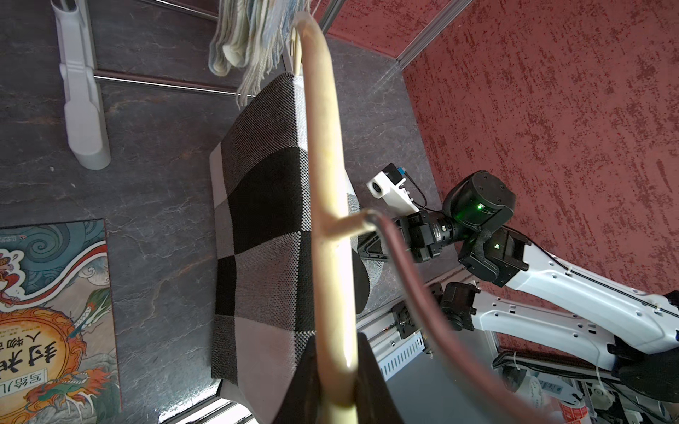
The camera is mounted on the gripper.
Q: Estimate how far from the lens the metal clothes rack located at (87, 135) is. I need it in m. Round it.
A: 0.31 m
